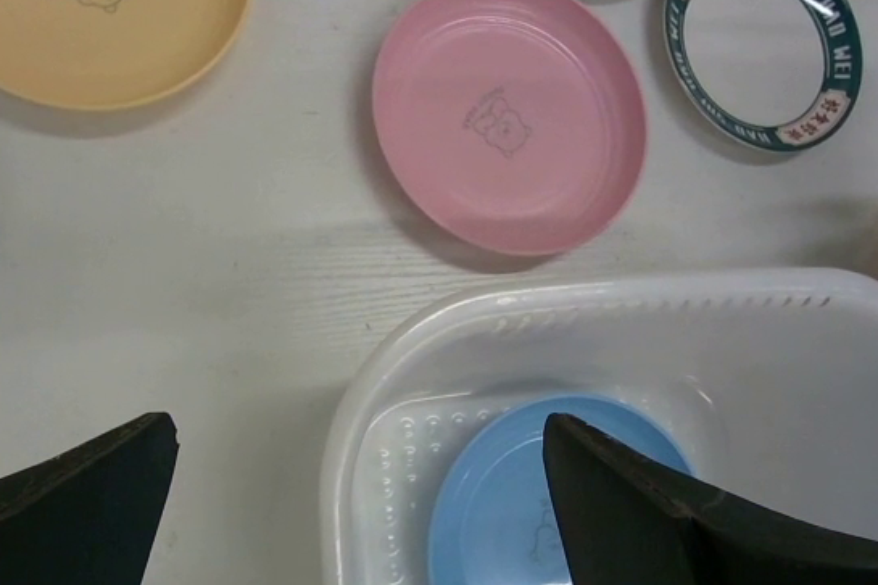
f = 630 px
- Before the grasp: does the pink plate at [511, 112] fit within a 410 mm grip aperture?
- Yes
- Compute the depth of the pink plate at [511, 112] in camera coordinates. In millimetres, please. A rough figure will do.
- 444 mm
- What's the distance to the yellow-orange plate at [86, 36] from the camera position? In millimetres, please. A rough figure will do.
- 386 mm
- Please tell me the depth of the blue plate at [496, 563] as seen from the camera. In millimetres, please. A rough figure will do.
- 402 mm
